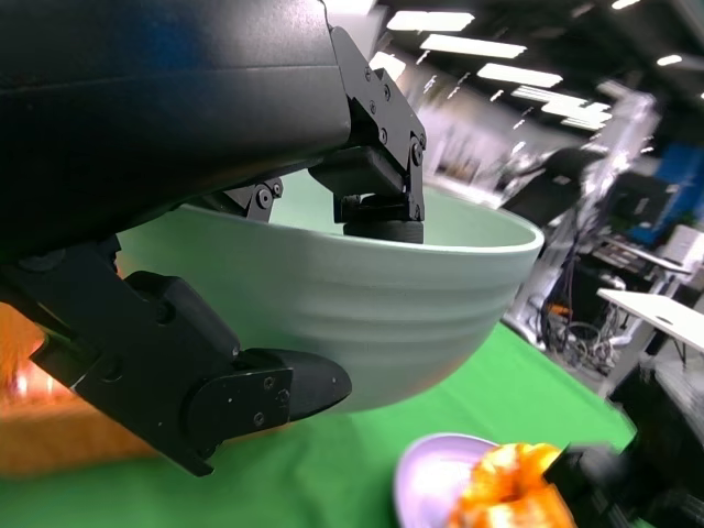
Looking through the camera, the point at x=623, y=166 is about 2368 mm away.
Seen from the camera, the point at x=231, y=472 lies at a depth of 337 mm.
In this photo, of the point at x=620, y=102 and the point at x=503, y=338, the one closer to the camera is the point at x=503, y=338.
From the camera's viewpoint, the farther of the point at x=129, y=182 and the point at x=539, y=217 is the point at x=539, y=217.
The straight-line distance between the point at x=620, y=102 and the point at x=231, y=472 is 2573 mm.
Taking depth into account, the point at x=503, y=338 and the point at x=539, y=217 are 1319 mm apart.
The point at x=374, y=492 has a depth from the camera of 365 mm.
